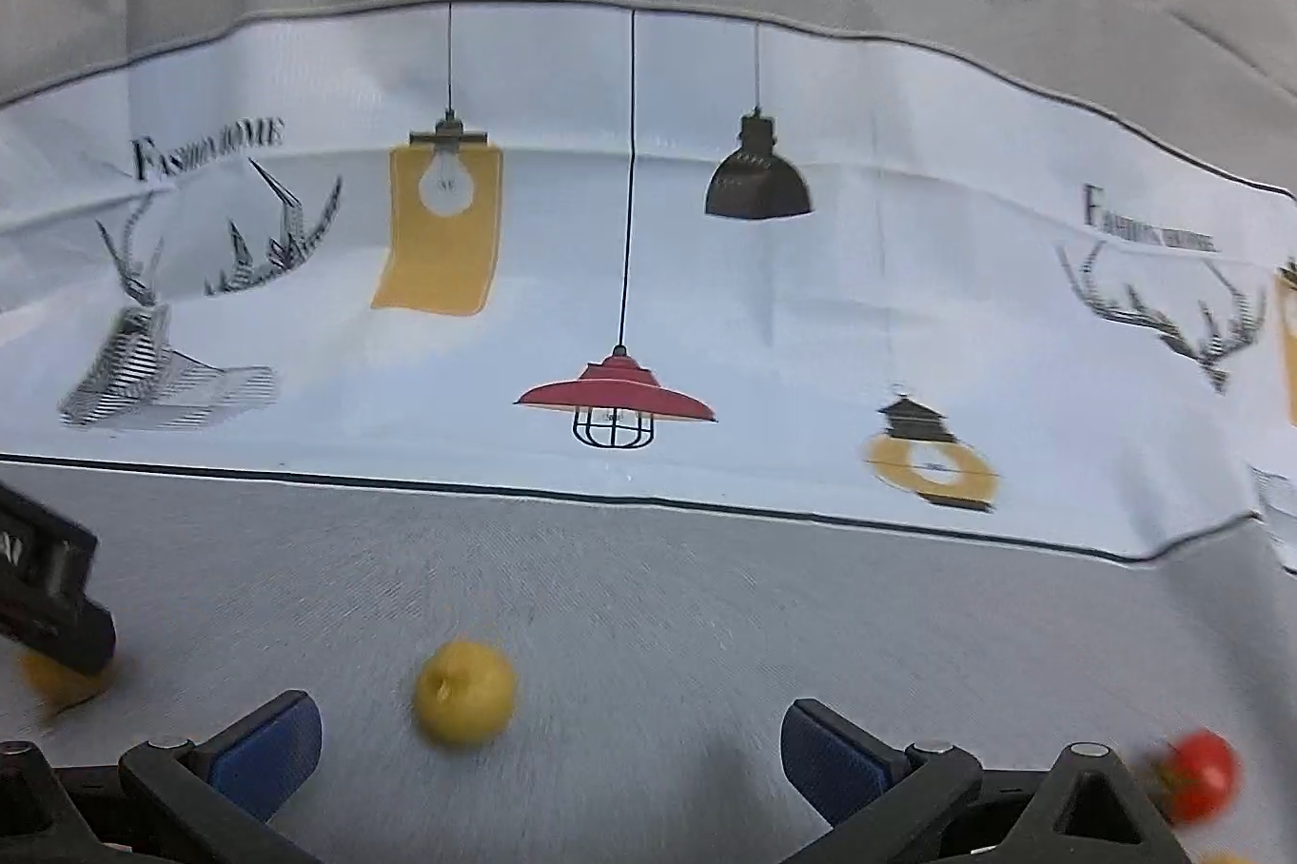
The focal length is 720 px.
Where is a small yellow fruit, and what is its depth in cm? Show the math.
Pixel: (465, 688)
Opposite edges: (458, 745), (471, 642)
Size in pixels = √((471 − 458)² + (745 − 642)²) = 104 px
Actual size ≈ 2.7 cm
Depth = focal length × actual size / size in pixels = 720 × 2.7 / 104 = 18.7 cm
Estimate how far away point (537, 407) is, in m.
0.291
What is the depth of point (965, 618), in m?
0.208
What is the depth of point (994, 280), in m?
0.327
